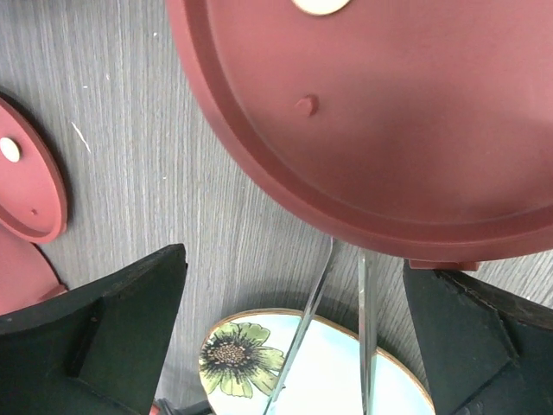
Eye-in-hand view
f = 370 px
Question: Work out how far left or right the pale green flowered plate near (250,339) is from the claw. Give it in metres. Answer in JSON. Count right as positive.
Answer: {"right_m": -0.036}

Question: Work out how far left or right the lid near (3,159) is from the claw. Give it in metres. Answer in JSON. Count right as positive.
Answer: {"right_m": -0.264}

Question: What forward distance along the approach axis separates the fingertips from the lid near (3,159) in metres? Answer in JSON.
Answer: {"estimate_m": 0.166}

